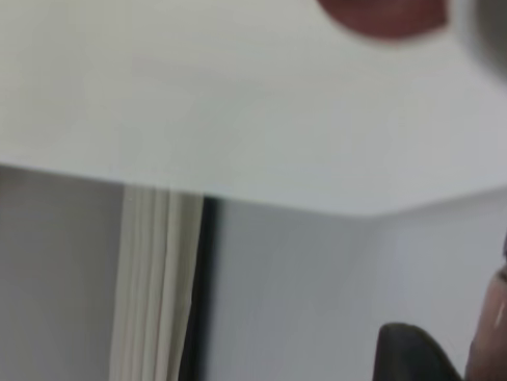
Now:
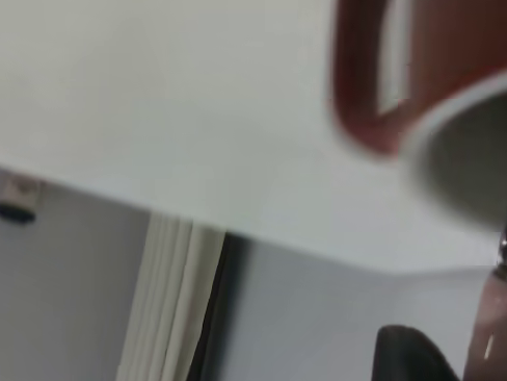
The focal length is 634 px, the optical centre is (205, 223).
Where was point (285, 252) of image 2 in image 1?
[265, 208]
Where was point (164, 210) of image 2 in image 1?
[140, 180]
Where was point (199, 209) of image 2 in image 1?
[178, 173]
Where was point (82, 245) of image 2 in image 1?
[51, 231]
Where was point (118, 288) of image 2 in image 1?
[96, 271]
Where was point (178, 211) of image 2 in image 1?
[154, 179]
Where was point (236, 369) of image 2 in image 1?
[230, 334]
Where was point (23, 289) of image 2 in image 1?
out of view
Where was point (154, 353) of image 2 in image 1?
[144, 331]
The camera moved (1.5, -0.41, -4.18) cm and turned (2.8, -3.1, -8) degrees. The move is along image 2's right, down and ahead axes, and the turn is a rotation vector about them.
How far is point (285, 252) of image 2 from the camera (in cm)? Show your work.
Match in image 1: (265, 208)
Lens distortion: small
Corrected for the turn = (265, 208) rotated by (-2.8, 3.1, 8) degrees = (299, 250)
Parallax in x = 299 - 285 = 14 px
Pixels from centre = 299 - 205 = 94 px
Depth = (focal length × move right - pixels from centre × move ahead) / parallax = (634 × 1.5 - 94 × (-4.18)) / 14 = (951 - (-392.92)) / 14 = 1343.92 / 14 = 96.0 cm
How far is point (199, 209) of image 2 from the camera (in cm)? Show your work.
Match in image 1: (178, 173)
Lens distortion: small
Corrected for the turn = (178, 173) rotated by (-2.8, 3.1, 8) degrees = (217, 203)
Parallax in x = 217 - 199 = 18 px
Pixels from centre = 217 - 205 = 12 px
Depth = (focal length × move right - pixels from centre × move ahead) / parallax = (634 × 1.5 - 12 × (-4.18)) / 18 = (951 - (-50.16)) / 18 = 1001.16 / 18 = 55.6 cm
